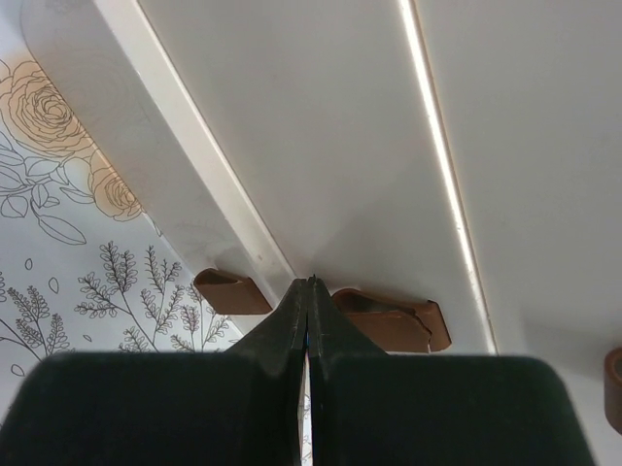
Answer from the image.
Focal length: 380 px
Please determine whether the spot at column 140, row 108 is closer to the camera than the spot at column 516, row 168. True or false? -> false
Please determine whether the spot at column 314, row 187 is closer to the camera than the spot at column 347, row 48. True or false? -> false
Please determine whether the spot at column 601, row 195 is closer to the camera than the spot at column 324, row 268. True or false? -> true
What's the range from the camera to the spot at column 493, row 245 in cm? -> It's about 8.6 cm away.
